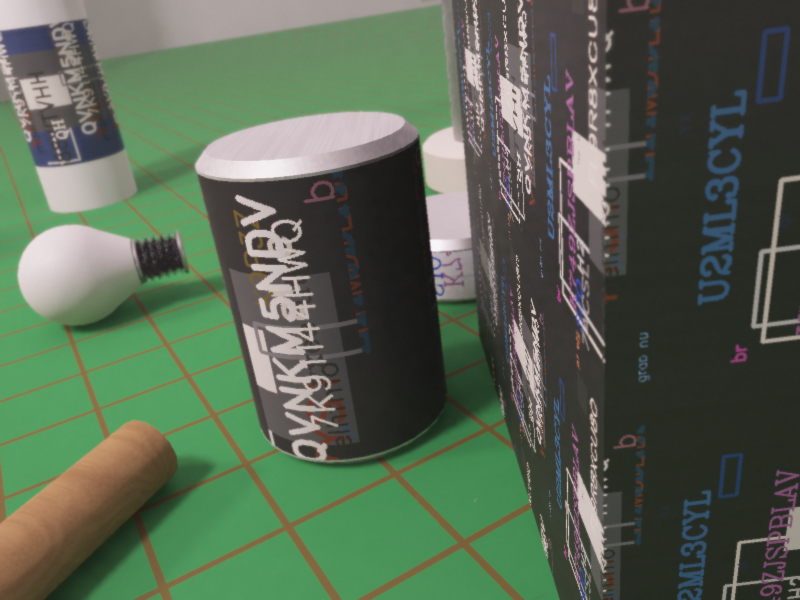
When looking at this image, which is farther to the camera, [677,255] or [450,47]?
[450,47]

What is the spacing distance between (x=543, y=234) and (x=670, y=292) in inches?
1.68

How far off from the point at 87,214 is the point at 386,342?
0.46 meters

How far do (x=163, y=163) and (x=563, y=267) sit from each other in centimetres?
68.9

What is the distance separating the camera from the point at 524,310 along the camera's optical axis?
181mm

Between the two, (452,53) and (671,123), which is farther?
(452,53)

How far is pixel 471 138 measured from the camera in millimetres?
250

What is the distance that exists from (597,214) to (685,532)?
6.3 centimetres

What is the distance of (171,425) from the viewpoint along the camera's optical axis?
0.928ft

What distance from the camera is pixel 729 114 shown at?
0.309 ft

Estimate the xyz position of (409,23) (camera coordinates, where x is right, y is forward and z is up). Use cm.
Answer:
(3.0, 220.1, 87.4)

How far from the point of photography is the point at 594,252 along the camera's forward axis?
0.11 meters

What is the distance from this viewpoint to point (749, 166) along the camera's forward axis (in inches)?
3.83

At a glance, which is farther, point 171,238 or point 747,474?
point 171,238

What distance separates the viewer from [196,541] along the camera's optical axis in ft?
0.72

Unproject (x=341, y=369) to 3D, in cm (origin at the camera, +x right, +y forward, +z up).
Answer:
(-1.9, 22.6, -2.3)

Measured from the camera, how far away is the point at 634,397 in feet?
0.37
